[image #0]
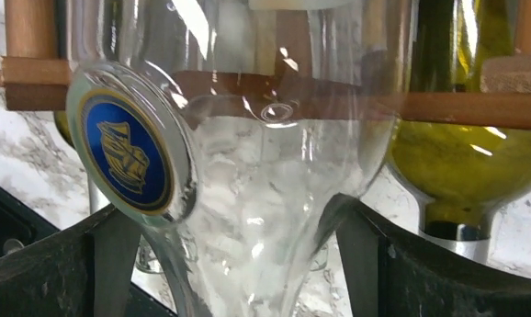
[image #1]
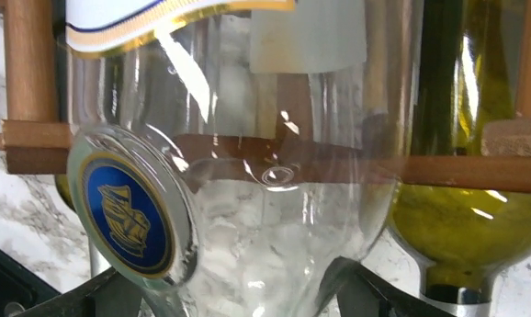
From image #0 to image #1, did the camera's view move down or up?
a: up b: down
a: up
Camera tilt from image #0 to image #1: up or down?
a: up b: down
a: up
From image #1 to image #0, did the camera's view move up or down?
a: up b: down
b: down
